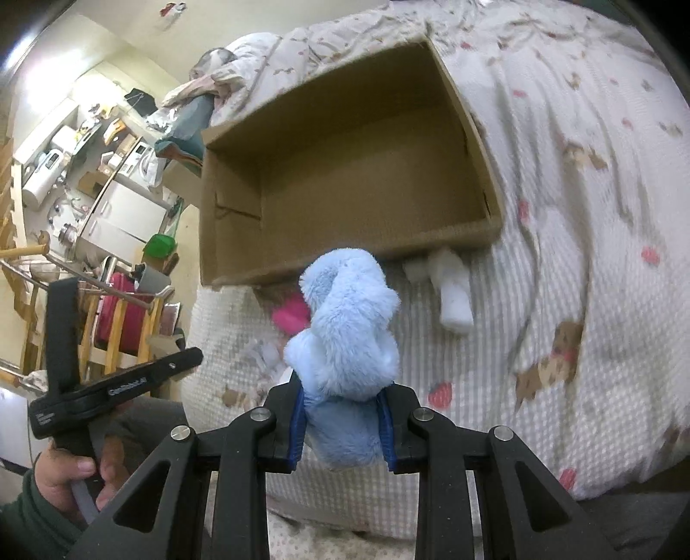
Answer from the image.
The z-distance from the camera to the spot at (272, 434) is 7.0 centimeters.
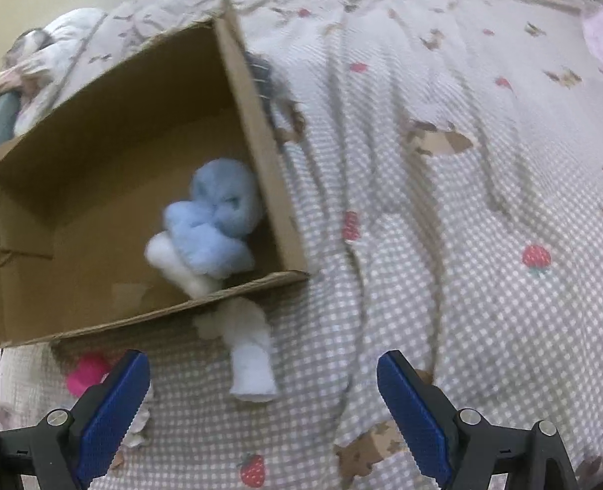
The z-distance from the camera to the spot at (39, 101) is 44.9 centimeters.
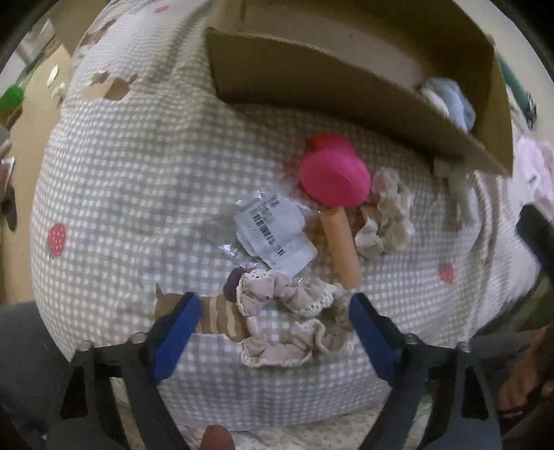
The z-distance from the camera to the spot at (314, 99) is 11.3 centimeters.
